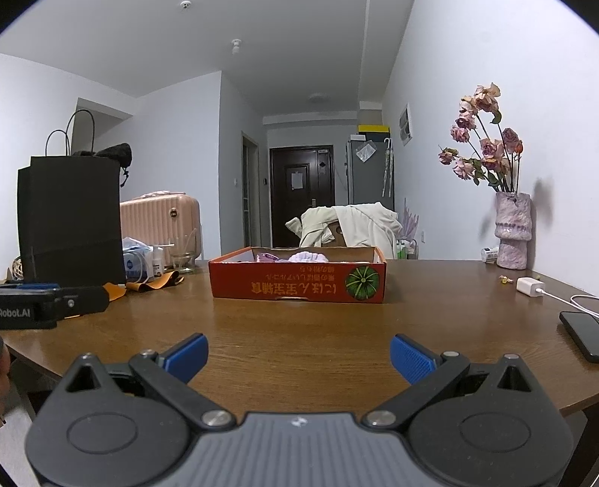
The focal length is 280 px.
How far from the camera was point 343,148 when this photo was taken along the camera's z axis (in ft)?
15.93

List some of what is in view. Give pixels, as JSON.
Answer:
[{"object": "phone", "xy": [585, 335]}]

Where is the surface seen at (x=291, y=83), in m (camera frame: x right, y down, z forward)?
(-0.116, -2.194, 3.391)

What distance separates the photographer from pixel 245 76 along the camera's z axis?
10.110 feet

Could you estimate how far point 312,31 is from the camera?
7.017ft

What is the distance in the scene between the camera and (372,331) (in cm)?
35.2

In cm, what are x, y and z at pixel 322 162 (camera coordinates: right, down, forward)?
(41.6, -147.7, 494.8)

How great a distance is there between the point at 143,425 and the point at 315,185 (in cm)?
509.8

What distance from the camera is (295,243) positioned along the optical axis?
203.46 inches

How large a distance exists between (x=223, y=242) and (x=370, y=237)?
217.5cm

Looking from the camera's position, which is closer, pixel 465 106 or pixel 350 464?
pixel 350 464

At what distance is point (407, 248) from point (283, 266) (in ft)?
6.35

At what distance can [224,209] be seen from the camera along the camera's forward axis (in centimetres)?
319.4

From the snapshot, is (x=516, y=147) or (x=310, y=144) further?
(x=310, y=144)

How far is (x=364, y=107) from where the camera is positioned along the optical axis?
3.69 meters

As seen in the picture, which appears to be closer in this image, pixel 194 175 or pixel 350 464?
pixel 350 464

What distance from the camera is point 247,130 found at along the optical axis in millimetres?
3880

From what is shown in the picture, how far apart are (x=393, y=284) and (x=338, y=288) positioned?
17.1 centimetres
